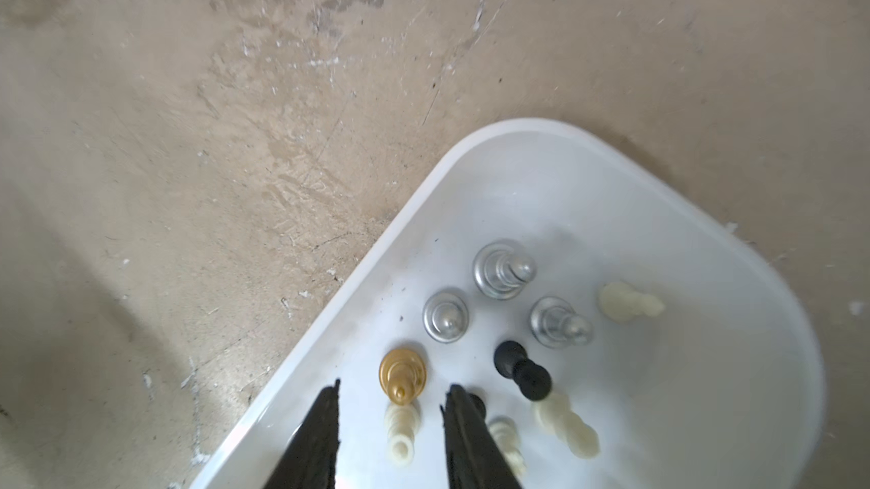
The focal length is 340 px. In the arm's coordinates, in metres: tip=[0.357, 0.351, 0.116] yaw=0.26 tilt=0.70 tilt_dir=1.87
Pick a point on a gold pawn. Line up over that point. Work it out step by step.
Gold pawn: at (403, 370)
Going straight down, the gripper lands at: (397, 356)
Error right in the picture ~ 0.003 m
Error up in the picture ~ -0.005 m
Picture right, in the arm's axes = (cos(yaw), sin(yaw)) = (cos(0.26), sin(0.26)) = (0.966, 0.257)
Picture up, in the arm's axes = (-sin(yaw), cos(yaw)) = (-0.257, 0.966)
Move = error right * picture right + error up * picture up = 0.003 * (0.966, 0.257) + (-0.005) * (-0.257, 0.966) = (0.004, -0.004) m
Target = tip + move = (0.357, 0.351) + (0.004, -0.004) = (0.361, 0.347) m
Length of the move = sqrt(0.004**2 + (-0.004)**2) = 0.006 m
Lined up before moving (within 0.02 m)? 0.006 < 0.02, so yes
